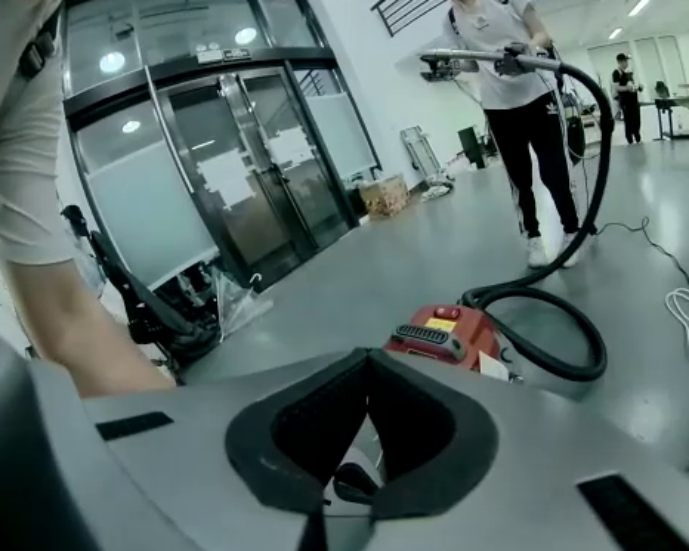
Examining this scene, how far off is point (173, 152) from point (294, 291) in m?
1.773

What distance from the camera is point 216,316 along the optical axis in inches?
81.40

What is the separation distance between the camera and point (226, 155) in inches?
78.58

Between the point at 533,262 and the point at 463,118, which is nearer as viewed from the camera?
the point at 533,262

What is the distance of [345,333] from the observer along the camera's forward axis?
124.4 cm

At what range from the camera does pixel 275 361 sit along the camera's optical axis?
1.285 meters

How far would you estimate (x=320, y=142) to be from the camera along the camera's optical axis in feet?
8.347

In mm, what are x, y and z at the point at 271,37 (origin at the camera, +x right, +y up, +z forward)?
(-1089, 3085, 1931)

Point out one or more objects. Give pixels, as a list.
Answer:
- vacuum cleaner [450,339]

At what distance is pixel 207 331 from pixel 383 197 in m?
2.455

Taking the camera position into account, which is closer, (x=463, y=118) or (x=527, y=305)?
(x=527, y=305)

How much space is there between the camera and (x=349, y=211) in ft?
9.693

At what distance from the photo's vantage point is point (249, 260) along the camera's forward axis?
232.8cm

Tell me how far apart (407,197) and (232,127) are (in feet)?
7.894

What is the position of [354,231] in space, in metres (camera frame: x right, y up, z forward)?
(0.127, 0.599, 2.986)

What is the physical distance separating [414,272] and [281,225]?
166.5cm

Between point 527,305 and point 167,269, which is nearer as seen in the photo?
point 527,305

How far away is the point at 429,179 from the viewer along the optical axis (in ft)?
10.465
